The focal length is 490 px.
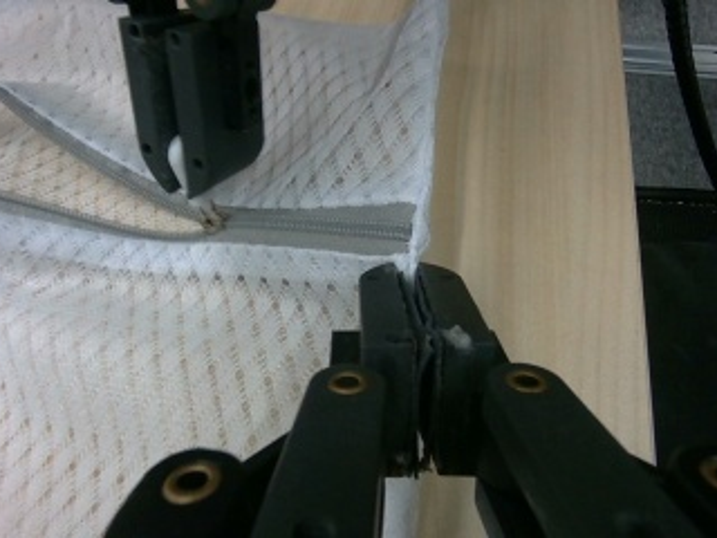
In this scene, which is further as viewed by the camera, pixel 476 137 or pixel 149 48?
pixel 476 137

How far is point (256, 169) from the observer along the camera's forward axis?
5.90 inches

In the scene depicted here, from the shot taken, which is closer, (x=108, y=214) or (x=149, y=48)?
(x=149, y=48)

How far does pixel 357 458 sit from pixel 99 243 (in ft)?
0.39

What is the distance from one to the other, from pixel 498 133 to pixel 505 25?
0.05 metres

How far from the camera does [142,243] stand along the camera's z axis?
140 millimetres

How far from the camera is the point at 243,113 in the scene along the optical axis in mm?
118

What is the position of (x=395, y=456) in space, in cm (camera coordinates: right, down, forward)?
(0.6, 2.9, 7.4)

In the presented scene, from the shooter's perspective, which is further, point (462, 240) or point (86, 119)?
point (86, 119)

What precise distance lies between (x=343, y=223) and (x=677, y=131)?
3.256 feet

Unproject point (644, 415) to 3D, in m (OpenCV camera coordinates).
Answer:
(0.068, 0.035, 0.113)

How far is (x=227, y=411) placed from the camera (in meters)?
0.12

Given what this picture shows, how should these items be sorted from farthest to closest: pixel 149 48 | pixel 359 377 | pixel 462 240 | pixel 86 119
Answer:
pixel 86 119
pixel 462 240
pixel 149 48
pixel 359 377

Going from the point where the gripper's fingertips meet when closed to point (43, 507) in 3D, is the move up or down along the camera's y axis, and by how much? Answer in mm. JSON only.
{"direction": "down", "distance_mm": 47}

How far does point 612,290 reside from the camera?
128 mm

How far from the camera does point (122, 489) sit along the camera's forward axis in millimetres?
113

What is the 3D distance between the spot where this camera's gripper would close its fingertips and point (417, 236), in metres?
0.01

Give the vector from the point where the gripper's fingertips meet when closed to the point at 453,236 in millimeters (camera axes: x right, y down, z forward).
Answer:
(15, -17, 25)

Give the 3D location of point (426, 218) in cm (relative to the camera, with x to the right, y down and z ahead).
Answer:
(1.7, -1.3, 12.4)

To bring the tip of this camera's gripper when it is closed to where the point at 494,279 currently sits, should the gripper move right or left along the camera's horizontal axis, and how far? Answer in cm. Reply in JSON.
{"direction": "right", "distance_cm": 2.5}

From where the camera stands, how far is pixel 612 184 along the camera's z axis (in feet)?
0.47

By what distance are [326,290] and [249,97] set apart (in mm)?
50

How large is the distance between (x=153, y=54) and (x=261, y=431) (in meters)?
0.09

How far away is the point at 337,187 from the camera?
0.470 ft

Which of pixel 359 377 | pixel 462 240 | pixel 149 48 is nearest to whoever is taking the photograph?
pixel 359 377

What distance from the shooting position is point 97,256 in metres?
0.14

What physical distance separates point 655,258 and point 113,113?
0.21 meters
